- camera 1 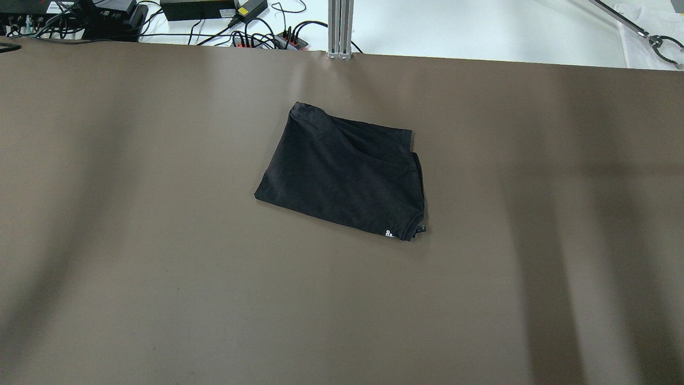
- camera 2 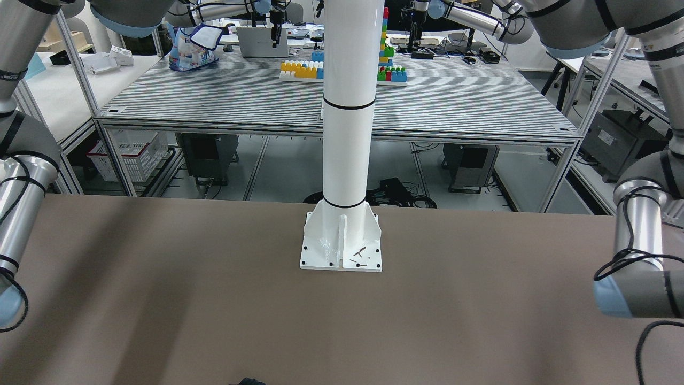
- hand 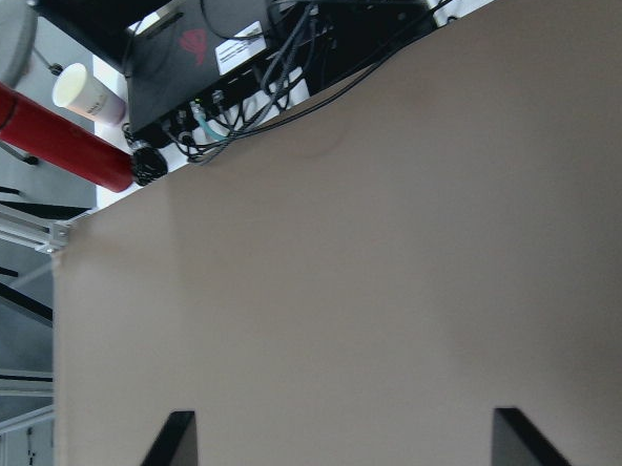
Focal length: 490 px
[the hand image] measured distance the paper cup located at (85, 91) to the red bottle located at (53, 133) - 12.3 centimeters
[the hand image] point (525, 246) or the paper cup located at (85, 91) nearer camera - point (525, 246)
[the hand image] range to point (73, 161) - 71.1 centimeters
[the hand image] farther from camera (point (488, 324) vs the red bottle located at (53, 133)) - the red bottle located at (53, 133)
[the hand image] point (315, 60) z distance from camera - 60.5 centimeters
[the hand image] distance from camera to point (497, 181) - 41.7 centimeters
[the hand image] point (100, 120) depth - 80.2 centimeters
